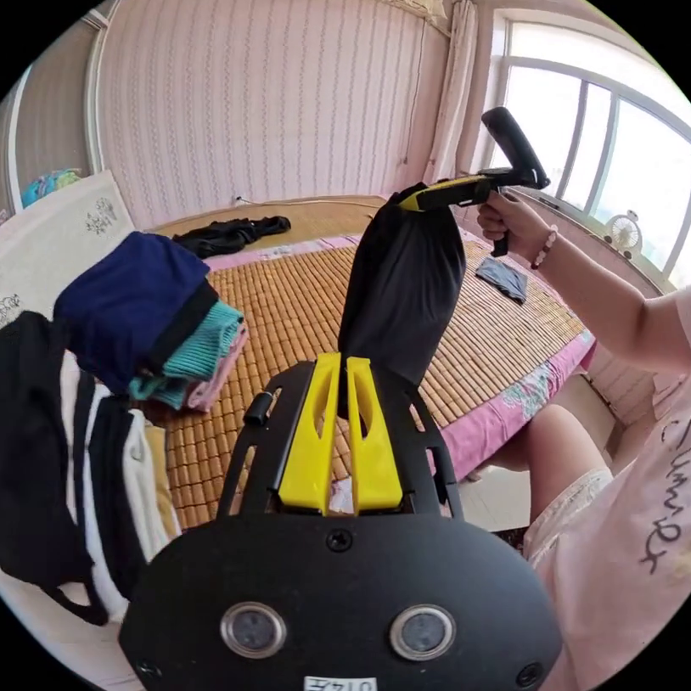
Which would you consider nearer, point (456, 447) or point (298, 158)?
point (456, 447)

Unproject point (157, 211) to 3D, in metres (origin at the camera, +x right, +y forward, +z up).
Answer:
(-1.236, 1.135, 0.886)

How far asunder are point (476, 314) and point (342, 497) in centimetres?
64.5

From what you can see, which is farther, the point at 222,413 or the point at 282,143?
the point at 282,143

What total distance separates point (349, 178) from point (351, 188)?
0.285ft

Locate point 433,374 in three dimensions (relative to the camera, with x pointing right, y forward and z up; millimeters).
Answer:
(197, 511, -65)

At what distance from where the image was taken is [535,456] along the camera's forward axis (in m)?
0.379

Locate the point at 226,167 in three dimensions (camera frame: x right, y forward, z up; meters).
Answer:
(-0.769, 1.178, 1.147)

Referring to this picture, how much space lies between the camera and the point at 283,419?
81mm

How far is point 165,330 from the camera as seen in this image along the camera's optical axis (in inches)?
11.49

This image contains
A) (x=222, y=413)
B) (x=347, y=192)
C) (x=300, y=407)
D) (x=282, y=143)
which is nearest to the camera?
(x=300, y=407)

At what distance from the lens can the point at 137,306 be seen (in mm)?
267

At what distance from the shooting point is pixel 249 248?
0.910m

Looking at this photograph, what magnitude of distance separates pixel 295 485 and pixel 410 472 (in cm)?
3.5

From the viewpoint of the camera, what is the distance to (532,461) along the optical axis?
1.254 feet

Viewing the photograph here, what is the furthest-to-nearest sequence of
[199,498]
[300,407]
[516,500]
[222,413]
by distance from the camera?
[516,500], [222,413], [199,498], [300,407]

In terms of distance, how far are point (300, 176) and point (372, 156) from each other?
1.955ft

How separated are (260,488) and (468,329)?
69.0cm

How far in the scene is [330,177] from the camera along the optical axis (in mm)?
1530

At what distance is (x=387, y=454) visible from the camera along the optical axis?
7.1 centimetres

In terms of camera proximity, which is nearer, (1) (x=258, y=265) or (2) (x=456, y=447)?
(2) (x=456, y=447)

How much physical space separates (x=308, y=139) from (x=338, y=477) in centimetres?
187.6

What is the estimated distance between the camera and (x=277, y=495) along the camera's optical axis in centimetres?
6.0
